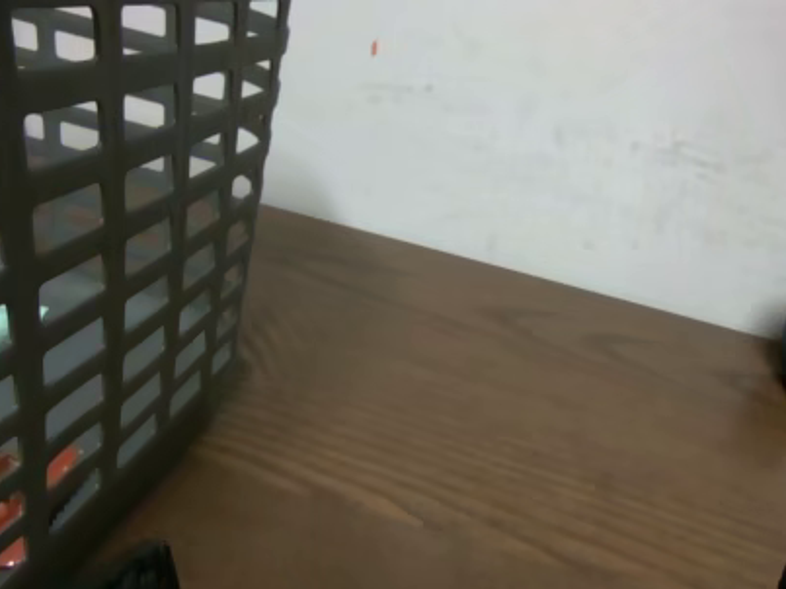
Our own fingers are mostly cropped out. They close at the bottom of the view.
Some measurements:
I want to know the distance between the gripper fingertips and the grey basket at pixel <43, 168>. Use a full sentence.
Right now, the grey basket at pixel <43, 168> is 0.143 metres from the gripper tips.
